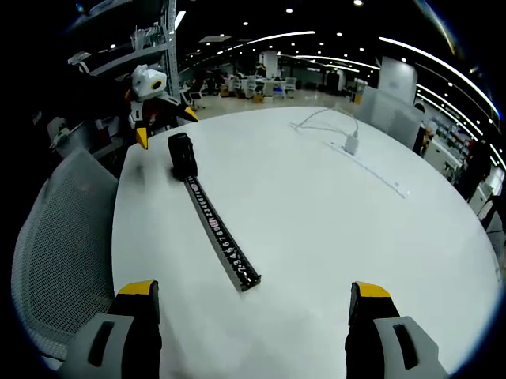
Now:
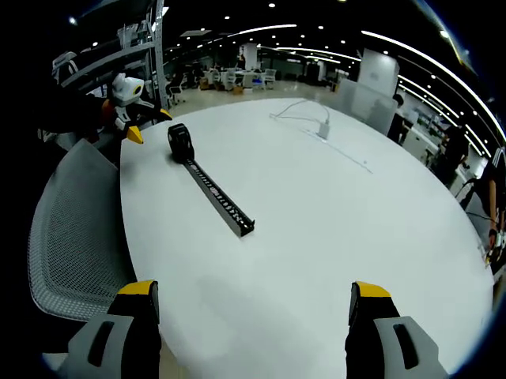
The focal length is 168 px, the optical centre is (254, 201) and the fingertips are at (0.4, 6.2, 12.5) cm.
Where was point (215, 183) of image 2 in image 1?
[213, 207]
